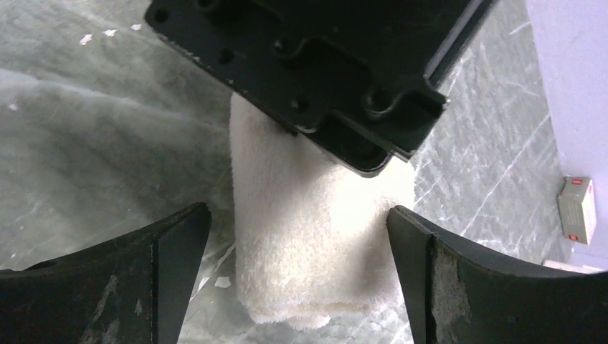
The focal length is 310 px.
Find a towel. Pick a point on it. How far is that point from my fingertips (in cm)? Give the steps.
Where the fingertips would meet: pixel (297, 209), depth ≈ 14.9 cm
Towel: pixel (317, 272), depth ≈ 12.9 cm
Ahead = object depth - fingertip depth = 12.9 - 14.9 = -2.0 cm
Right of the fingertips ≈ 0.9 cm
Down from the fingertips ≈ 2.4 cm
Straight-line distance = sqrt(ahead^2 + right^2 + down^2) = sqrt((-2.0)^2 + 0.9^2 + 2.4^2) = 3.3 cm
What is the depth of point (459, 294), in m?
0.075
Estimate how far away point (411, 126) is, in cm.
5.6
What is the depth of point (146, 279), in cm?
9.1
